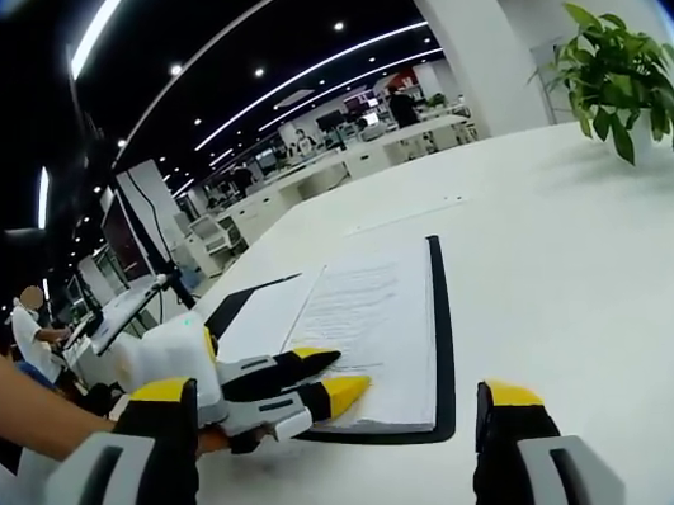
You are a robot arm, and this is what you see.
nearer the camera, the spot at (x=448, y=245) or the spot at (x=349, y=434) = spot at (x=349, y=434)
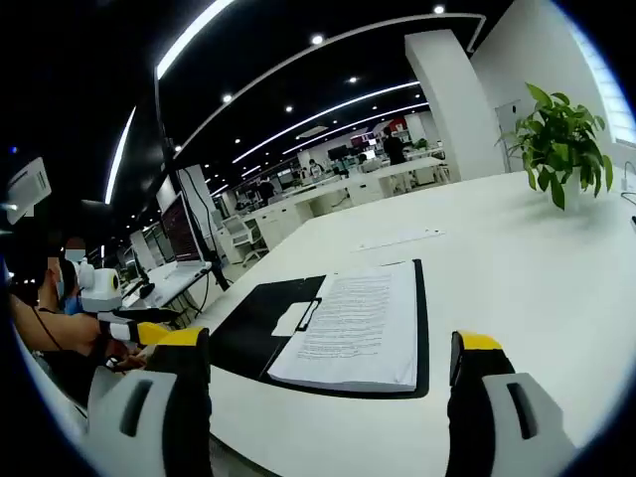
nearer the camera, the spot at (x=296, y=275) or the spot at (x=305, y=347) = spot at (x=305, y=347)
